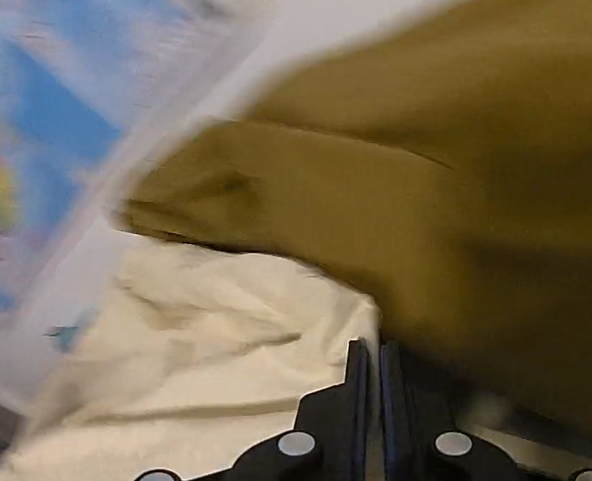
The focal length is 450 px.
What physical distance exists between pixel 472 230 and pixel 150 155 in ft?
1.049

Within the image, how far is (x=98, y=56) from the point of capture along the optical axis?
30.5 cm

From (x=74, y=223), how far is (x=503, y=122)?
0.472 meters

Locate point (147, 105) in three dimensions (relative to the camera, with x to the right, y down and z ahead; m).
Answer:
(-0.119, -0.104, 0.333)

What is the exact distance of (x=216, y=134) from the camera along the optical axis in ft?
0.650

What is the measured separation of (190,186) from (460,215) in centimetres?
13.2

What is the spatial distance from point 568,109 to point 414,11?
179 millimetres

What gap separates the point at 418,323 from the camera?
11.9cm

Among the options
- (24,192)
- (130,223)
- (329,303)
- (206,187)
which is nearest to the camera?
(329,303)

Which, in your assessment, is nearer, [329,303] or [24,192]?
[329,303]

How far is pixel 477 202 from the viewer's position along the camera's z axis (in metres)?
0.110

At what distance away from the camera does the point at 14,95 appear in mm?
347

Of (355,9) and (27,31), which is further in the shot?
(27,31)

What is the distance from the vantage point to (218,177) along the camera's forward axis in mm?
197

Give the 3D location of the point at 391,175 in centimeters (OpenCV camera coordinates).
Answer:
(2.8, -1.9, 13.2)

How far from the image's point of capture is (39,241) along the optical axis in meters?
0.517

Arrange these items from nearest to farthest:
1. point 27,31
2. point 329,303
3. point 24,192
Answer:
point 329,303 → point 27,31 → point 24,192

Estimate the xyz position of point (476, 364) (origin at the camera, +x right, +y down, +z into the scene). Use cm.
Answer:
(4.5, 3.2, 10.7)

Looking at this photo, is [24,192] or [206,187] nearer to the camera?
[206,187]

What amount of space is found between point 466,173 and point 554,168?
2.5cm

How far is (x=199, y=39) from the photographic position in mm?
283

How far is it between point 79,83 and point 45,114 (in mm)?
62

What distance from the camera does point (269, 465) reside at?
6.9 centimetres
